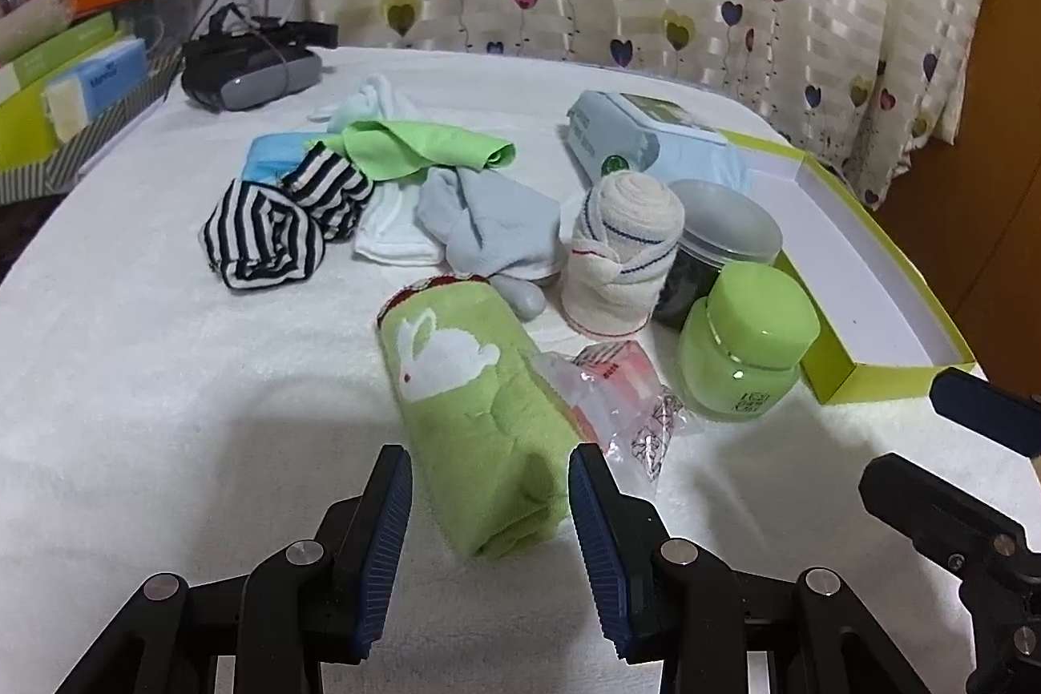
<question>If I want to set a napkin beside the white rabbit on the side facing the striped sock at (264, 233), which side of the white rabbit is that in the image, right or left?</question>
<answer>Left</answer>
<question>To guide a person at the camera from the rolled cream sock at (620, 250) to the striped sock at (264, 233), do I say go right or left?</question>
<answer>Left</answer>
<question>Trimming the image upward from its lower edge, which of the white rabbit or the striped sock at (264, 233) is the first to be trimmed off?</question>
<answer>The white rabbit</answer>
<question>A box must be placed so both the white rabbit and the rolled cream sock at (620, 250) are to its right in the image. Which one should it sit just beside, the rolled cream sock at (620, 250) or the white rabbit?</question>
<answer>The white rabbit</answer>
